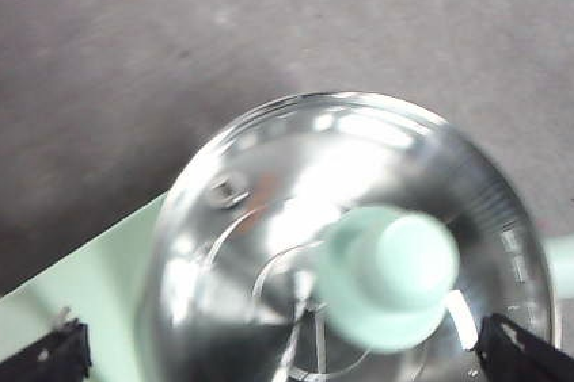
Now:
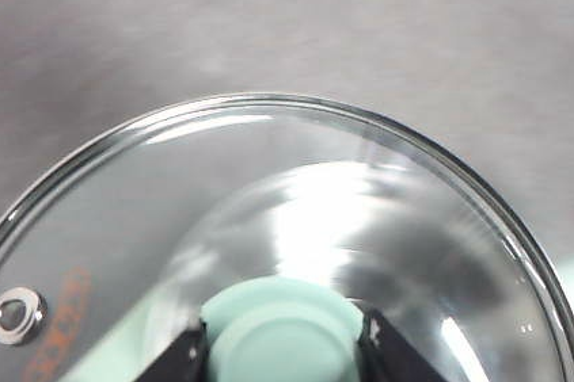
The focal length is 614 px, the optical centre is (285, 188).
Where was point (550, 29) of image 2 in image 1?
[536, 55]
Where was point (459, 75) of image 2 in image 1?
[450, 78]
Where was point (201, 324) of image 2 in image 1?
moved
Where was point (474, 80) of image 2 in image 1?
[463, 86]
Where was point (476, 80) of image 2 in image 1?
[465, 86]
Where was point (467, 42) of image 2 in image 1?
[462, 51]
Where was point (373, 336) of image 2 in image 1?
on the gripper
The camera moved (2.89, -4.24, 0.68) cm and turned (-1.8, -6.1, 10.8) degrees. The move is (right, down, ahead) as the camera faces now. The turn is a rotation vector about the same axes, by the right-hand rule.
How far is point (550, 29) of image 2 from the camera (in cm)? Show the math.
Match in image 1: (536, 55)
Lens distortion: small
With the camera's turn undone = (536, 55) rotated by (1.8, 6.1, -10.8) degrees = (585, -26)
Parallax in y = -26 - 29 = -55 px
Pixels from centre = -26 - 188 = -214 px
Depth = (focal length * move down - pixels from centre * move ahead) / parallax = (614 * (-4.24) - (-214) * 0.68) / (-55) = (-2603.36 - (-145.52)) / (-55) = -2457.84 / (-55) = 44.7 cm
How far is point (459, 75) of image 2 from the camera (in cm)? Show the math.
Match in image 1: (450, 78)
Lens distortion: small
With the camera's turn undone = (450, 78) rotated by (1.8, 6.1, -10.8) degrees = (497, 17)
Parallax in y = 17 - 75 = -58 px
Pixels from centre = 17 - 188 = -171 px
Depth = (focal length * move down - pixels from centre * move ahead) / parallax = (614 * (-4.24) - (-171) * 0.68) / (-58) = (-2603.36 - (-116.28)) / (-58) = -2487.08 / (-58) = 42.9 cm
